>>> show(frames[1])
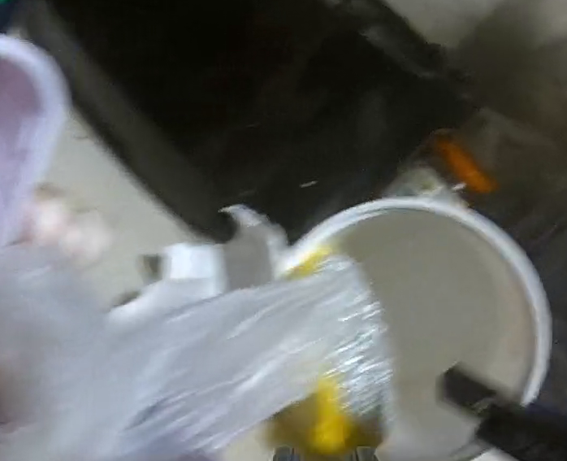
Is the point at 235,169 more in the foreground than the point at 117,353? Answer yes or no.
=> no
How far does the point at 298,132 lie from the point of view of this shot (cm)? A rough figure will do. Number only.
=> 34
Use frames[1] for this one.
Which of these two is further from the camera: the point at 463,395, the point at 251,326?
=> point at 463,395
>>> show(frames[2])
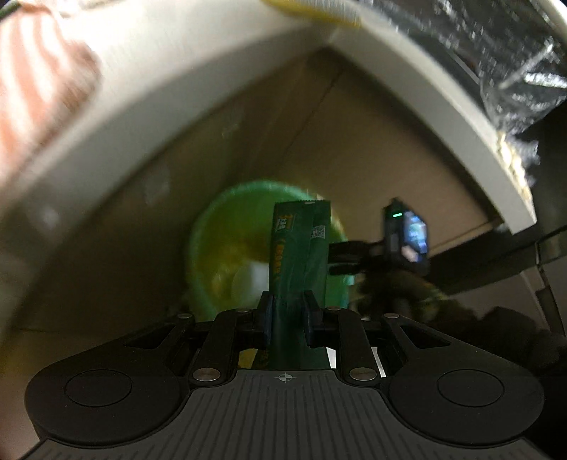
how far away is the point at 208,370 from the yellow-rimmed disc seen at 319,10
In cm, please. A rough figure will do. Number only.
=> 28
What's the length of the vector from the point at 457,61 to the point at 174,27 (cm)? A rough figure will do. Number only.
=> 49
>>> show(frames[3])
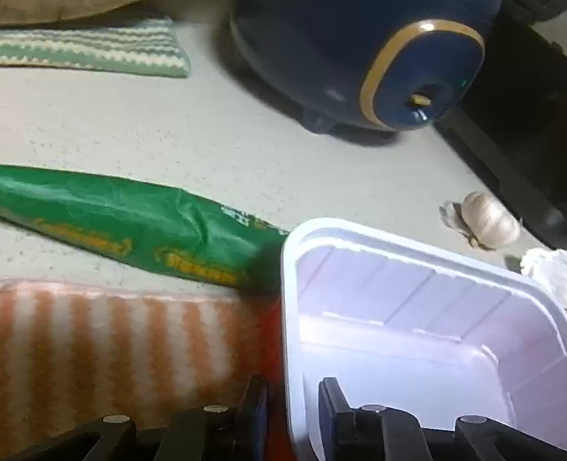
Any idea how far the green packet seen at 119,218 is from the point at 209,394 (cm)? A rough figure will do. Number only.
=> 9
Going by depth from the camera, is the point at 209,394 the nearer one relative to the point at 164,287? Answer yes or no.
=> yes
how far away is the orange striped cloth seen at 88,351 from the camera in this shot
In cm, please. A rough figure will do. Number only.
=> 17
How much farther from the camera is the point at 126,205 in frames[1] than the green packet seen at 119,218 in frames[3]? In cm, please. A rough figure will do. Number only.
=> 18
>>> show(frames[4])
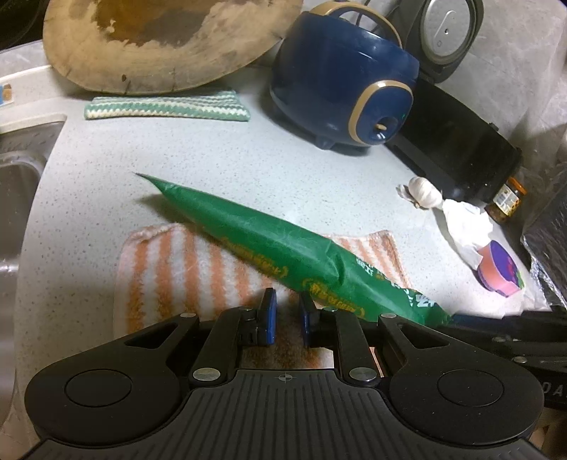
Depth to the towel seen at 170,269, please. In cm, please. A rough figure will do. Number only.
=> 16
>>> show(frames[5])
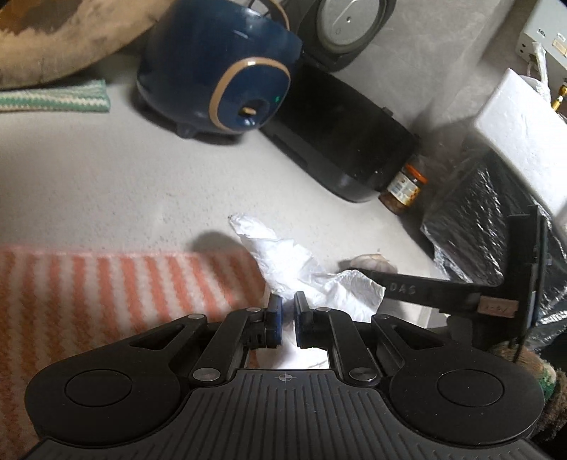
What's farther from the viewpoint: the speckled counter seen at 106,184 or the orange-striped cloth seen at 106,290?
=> speckled counter
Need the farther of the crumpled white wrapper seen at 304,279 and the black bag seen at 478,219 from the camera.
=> black bag
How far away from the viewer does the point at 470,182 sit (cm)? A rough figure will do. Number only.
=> 45
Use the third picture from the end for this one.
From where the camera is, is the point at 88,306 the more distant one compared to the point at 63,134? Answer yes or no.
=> no
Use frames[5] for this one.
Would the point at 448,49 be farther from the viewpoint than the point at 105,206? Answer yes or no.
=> yes
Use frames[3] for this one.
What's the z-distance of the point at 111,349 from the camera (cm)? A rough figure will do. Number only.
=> 18
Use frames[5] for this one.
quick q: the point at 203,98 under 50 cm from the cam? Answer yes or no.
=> yes
